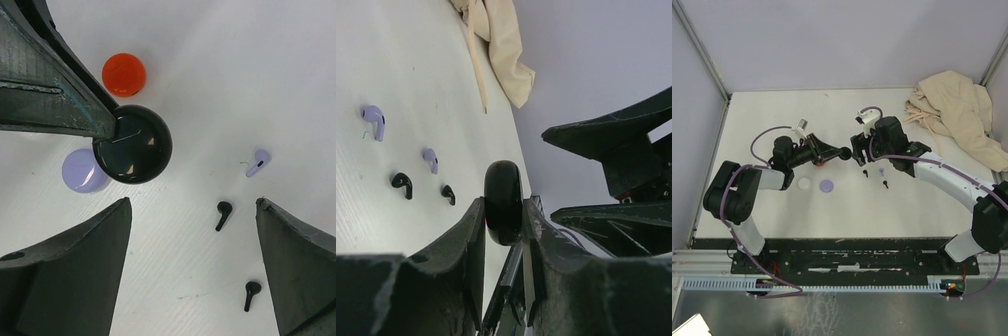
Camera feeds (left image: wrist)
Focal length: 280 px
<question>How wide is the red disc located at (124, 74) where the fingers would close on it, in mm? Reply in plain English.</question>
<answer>Approximately 49 mm.</answer>
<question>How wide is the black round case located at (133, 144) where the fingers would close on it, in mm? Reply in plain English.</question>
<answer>Approximately 36 mm.</answer>
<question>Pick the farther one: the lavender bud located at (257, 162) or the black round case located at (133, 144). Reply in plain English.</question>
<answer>The lavender bud lies farther out.</answer>
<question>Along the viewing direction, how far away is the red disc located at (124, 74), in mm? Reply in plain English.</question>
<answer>It's about 303 mm away.</answer>
